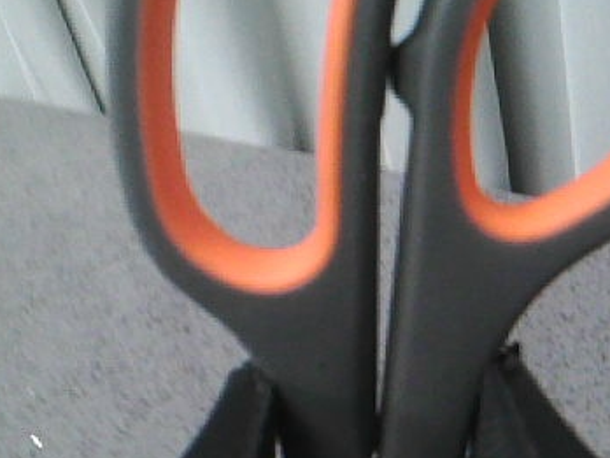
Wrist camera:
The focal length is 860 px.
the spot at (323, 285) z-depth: 10.1 cm.
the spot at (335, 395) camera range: 10.6 cm.
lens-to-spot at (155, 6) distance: 10.1 cm.
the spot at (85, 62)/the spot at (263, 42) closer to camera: The spot at (263, 42).
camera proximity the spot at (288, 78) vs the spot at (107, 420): The spot at (107, 420).
